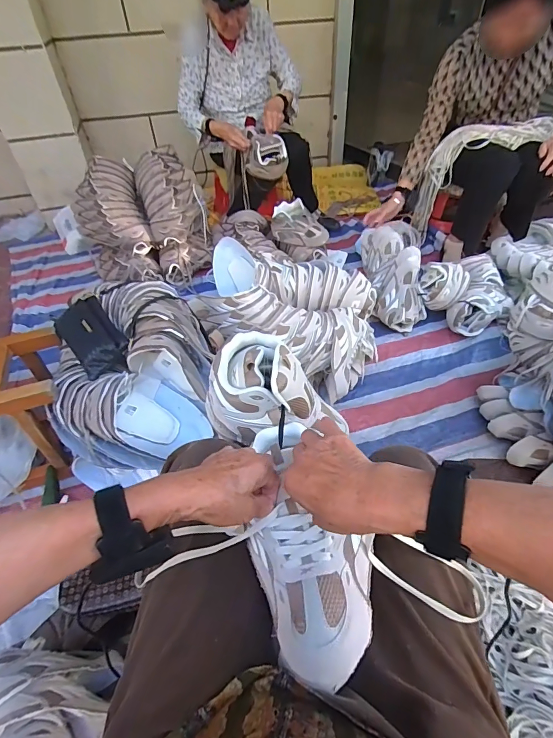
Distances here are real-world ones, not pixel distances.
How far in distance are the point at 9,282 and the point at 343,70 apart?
1737mm

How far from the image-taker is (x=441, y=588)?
1.317ft

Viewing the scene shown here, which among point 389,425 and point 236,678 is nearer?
point 236,678

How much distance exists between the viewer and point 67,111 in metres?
1.472

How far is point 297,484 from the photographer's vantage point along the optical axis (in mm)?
338

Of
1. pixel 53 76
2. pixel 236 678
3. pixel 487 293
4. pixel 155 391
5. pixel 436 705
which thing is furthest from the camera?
pixel 53 76

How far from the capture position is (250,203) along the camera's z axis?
152.2 centimetres

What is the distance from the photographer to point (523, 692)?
61.0 cm

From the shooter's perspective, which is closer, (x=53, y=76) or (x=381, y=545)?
(x=381, y=545)

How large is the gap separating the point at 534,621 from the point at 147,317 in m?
0.969

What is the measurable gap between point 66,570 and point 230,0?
152.8 cm

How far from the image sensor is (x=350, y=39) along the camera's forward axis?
1.636 m

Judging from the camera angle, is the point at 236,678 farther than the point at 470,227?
No

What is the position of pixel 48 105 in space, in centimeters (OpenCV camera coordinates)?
(-85.8, -99.0, 141.6)

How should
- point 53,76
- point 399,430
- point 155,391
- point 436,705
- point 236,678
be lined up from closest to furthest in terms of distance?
point 436,705
point 236,678
point 155,391
point 399,430
point 53,76

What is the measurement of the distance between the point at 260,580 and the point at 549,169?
140.4cm

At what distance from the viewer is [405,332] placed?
1282 mm

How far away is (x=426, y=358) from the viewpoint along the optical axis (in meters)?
1.214

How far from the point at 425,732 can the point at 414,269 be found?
114.3 cm

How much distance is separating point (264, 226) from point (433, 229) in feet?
2.182

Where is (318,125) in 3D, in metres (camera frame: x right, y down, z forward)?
(0.210, -1.208, 1.870)

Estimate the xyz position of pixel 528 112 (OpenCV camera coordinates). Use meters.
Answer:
(0.774, -0.789, 1.160)

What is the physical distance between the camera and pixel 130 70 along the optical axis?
1.588 m
